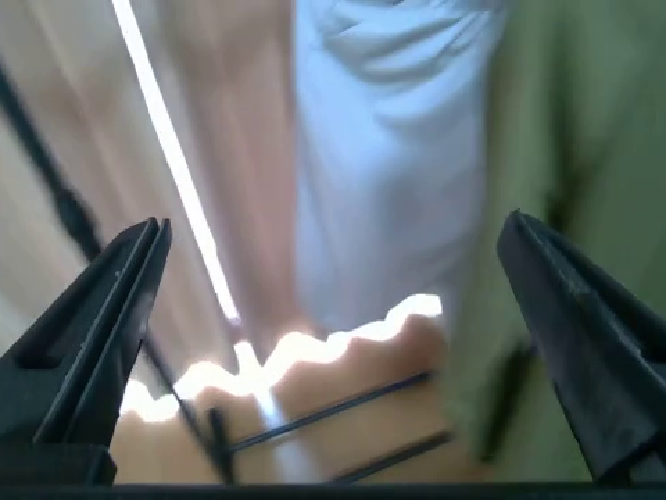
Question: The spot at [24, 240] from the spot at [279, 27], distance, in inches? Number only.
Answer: 22.6

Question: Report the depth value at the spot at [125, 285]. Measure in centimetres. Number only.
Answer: 10.8

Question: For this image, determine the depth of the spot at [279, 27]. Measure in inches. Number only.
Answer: 26.4

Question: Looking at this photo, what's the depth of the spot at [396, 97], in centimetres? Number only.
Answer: 62.7

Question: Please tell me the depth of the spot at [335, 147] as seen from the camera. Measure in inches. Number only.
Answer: 26.2

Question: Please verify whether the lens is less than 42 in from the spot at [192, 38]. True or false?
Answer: true

